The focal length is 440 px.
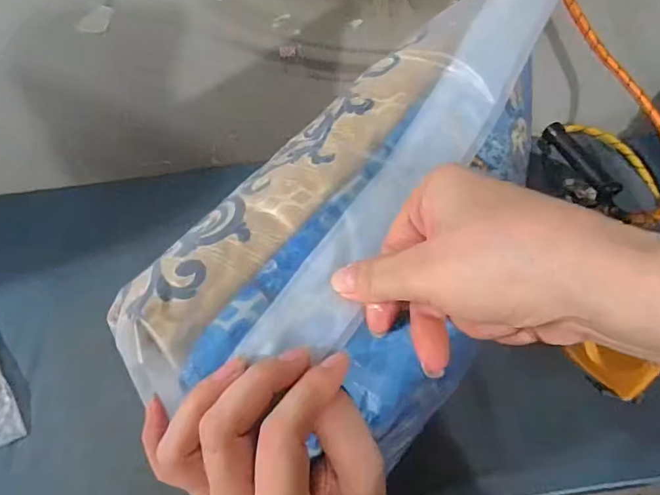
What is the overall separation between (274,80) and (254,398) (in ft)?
2.183

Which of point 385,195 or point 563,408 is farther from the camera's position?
point 563,408

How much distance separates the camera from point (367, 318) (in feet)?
0.744

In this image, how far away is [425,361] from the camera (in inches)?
7.82

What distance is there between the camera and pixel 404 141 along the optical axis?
0.285m

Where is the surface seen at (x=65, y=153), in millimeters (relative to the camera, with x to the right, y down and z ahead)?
(-471, -167, 753)

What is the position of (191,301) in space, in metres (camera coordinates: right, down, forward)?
(-0.069, 0.027, 0.219)

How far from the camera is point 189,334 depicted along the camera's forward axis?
0.209 meters

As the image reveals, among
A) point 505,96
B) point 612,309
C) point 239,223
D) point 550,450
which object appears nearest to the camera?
point 612,309

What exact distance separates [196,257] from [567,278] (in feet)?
0.566

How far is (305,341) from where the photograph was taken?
0.713ft

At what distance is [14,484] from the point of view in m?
0.581

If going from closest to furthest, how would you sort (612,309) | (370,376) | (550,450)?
(612,309) → (370,376) → (550,450)

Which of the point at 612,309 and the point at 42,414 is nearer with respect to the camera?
the point at 612,309

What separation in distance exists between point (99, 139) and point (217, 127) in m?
0.206

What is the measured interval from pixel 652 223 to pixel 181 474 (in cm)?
76.7

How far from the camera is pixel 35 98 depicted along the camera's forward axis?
683 mm

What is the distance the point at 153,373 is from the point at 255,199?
0.110 meters

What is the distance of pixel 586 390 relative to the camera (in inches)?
23.91

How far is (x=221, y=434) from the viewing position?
0.581ft

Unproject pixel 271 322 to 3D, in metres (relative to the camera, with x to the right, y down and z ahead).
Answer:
(-0.029, 0.037, 0.218)

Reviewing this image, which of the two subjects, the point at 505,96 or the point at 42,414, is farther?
the point at 42,414

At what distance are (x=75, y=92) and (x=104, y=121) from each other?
0.063 meters
